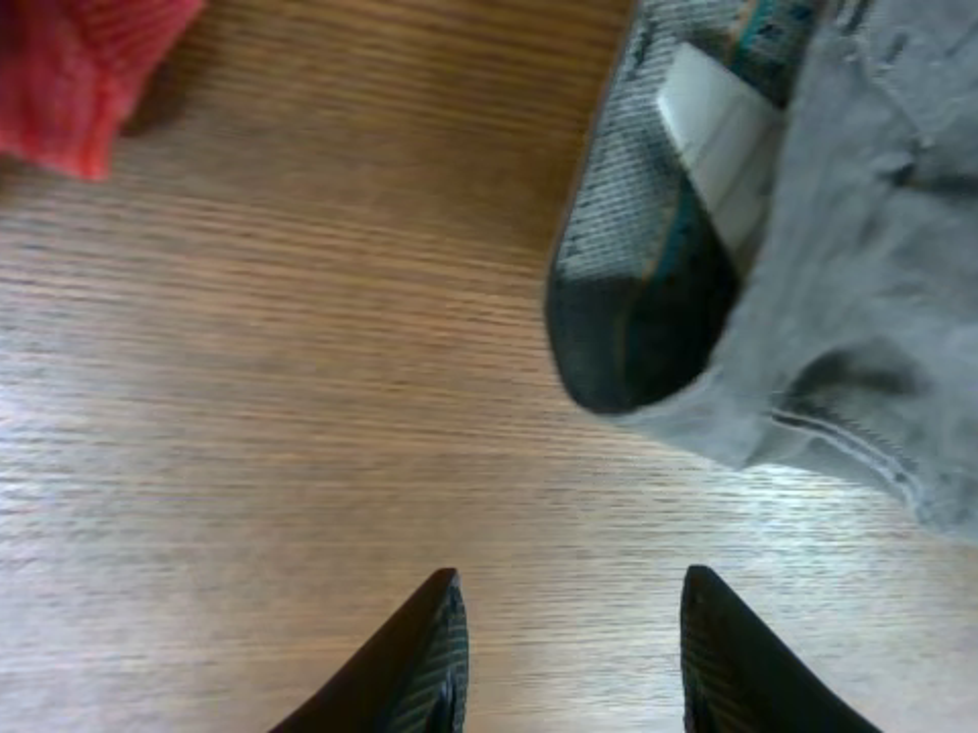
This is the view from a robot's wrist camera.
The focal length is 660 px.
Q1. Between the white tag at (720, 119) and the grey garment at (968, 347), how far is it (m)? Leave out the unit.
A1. 0.090

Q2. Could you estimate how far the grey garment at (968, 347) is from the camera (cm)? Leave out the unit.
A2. 16.4

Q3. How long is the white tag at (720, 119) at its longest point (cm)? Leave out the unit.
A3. 3.6

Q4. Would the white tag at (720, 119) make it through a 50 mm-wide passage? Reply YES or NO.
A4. YES

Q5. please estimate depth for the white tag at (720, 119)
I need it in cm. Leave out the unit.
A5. 12.6

